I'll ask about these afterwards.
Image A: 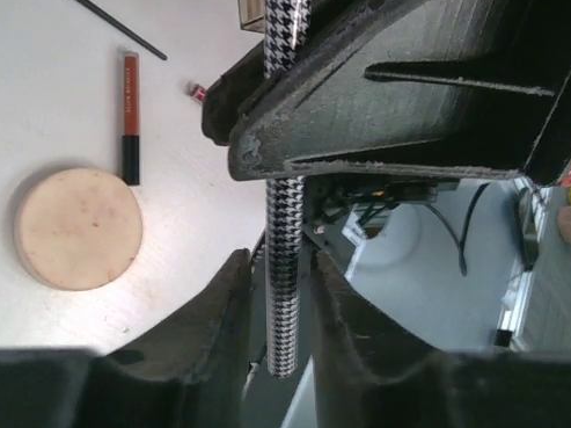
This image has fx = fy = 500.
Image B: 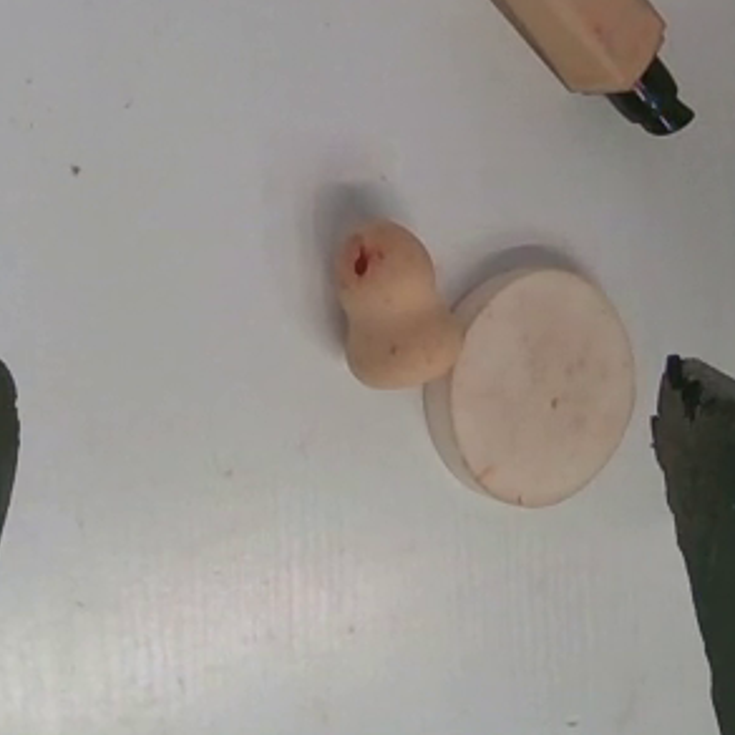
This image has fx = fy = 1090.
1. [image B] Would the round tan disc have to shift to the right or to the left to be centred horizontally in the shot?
left
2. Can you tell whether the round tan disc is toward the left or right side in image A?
left
